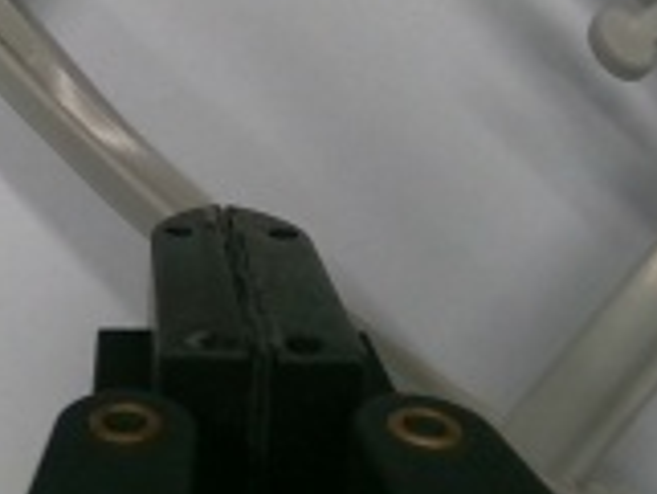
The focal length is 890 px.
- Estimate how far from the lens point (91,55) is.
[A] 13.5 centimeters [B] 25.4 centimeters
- A
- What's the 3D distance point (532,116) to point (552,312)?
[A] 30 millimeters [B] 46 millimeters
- A
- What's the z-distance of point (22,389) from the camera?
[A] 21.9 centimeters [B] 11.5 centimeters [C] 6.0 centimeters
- B
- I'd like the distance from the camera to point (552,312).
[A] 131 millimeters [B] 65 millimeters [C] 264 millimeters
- A
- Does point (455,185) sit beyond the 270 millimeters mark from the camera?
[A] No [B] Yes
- A
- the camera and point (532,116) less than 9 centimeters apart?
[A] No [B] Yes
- A
